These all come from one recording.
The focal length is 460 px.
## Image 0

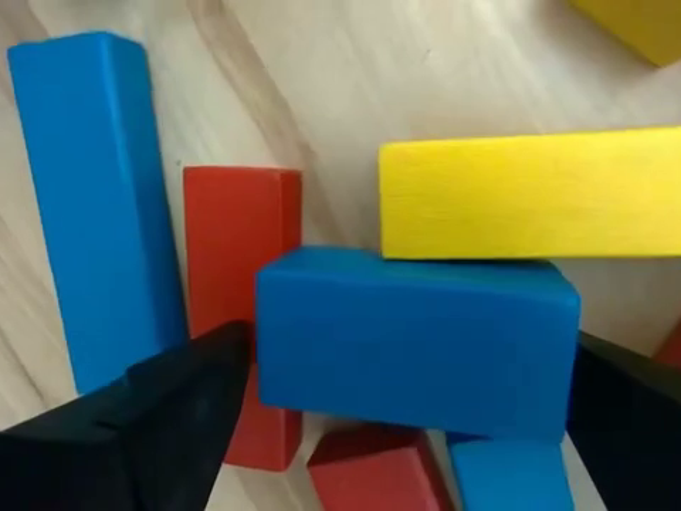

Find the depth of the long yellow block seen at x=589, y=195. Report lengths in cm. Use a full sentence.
The distance from the camera to the long yellow block seen at x=589, y=195 comes out to 7.9 centimeters.
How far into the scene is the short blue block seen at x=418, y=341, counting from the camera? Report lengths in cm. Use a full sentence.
Seen from the camera, the short blue block seen at x=418, y=341 lies at a depth of 8.1 centimeters.
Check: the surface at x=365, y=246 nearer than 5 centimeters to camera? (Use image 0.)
no
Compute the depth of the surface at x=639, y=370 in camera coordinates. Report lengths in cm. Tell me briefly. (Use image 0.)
The surface at x=639, y=370 is at a depth of 7.7 centimeters.
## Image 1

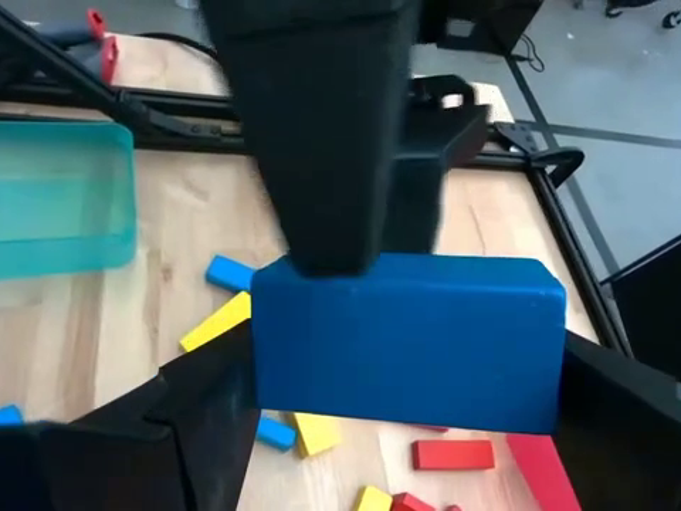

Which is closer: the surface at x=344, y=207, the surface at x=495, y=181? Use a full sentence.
Looking at the surface at x=344, y=207 and the surface at x=495, y=181, the camera sits closer to the surface at x=344, y=207.
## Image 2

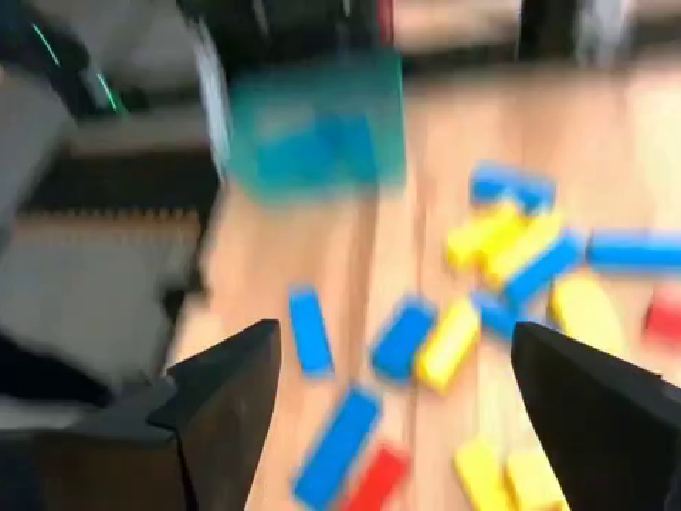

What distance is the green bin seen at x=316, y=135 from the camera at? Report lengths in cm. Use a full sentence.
The depth of the green bin seen at x=316, y=135 is 51.1 centimeters.
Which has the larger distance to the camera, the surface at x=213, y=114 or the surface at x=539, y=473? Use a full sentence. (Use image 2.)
Measured from the camera, the farther of the surface at x=213, y=114 and the surface at x=539, y=473 is the surface at x=213, y=114.
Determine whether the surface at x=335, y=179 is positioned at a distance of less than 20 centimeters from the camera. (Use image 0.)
yes
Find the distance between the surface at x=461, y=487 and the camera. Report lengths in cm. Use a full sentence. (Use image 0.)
In camera coordinates, the surface at x=461, y=487 has a depth of 10.1 centimeters.
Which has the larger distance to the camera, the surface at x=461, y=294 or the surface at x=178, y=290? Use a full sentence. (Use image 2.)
Of the surface at x=461, y=294 and the surface at x=178, y=290, the more remote from the camera is the surface at x=178, y=290.
